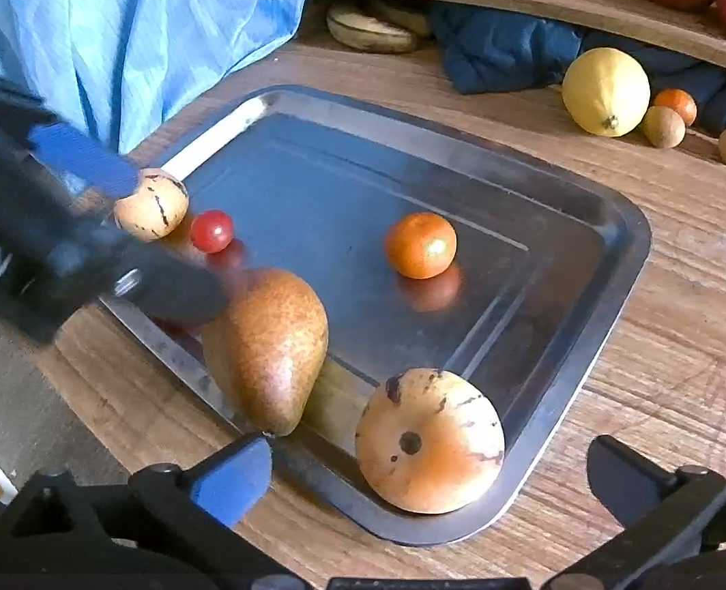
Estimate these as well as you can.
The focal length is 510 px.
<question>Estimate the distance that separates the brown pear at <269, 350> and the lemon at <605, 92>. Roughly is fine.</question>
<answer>23 centimetres</answer>
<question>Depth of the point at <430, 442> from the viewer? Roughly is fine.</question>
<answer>15 centimetres</answer>
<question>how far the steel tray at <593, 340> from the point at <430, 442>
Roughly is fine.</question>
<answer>9 centimetres</answer>
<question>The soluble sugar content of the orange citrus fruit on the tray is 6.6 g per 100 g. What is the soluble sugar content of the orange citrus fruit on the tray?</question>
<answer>6.6 g per 100 g.</answer>
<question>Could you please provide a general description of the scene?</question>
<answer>A metal tray holding several pieces of fruit rests on a wooden surface, with parts of robotic grippers visible around it. Further produce and a dark blue cloth lie in the background. A light blue fabric hangs at the upper left.</answer>
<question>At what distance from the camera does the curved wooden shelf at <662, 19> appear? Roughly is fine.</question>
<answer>26 centimetres</answer>
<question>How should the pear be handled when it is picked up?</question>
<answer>Gently, to avoid bruising it.</answer>
